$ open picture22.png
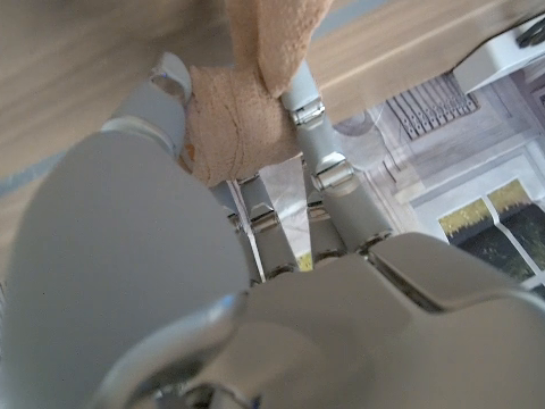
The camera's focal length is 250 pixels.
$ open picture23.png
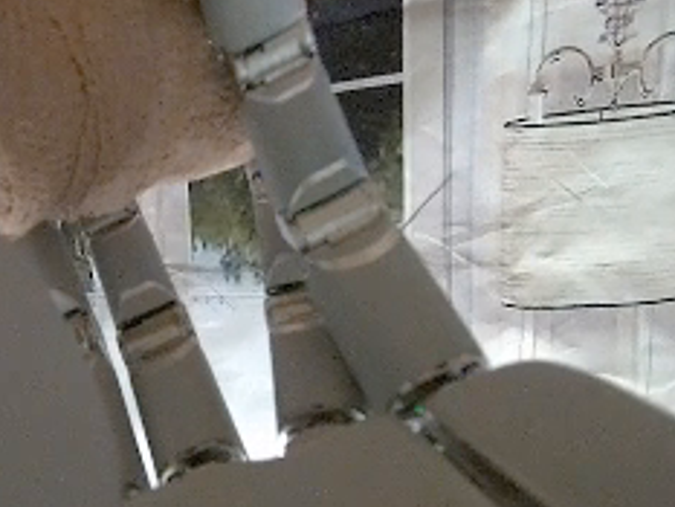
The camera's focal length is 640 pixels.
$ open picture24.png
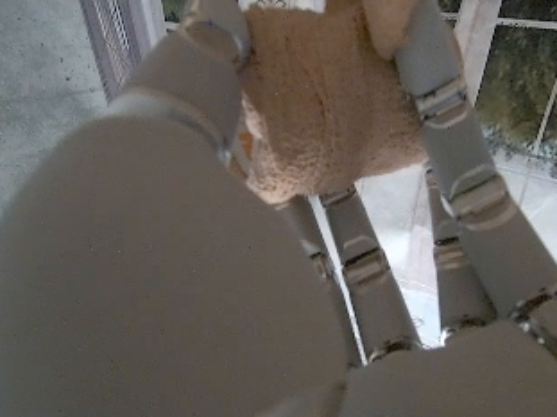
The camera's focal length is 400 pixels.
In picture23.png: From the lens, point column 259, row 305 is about 47.9 centimetres away.
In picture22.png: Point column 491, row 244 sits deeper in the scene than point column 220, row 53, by 24.2 centimetres.
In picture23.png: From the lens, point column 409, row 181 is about 46.0 centimetres away.
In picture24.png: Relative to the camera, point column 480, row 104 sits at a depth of 41.1 centimetres.
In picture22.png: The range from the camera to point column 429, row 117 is 45.4 centimetres.
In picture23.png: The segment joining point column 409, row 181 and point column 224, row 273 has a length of 13.7 centimetres.
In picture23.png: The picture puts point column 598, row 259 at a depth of 47.8 centimetres.
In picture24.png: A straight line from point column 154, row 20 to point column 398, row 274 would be 57.6 centimetres long.
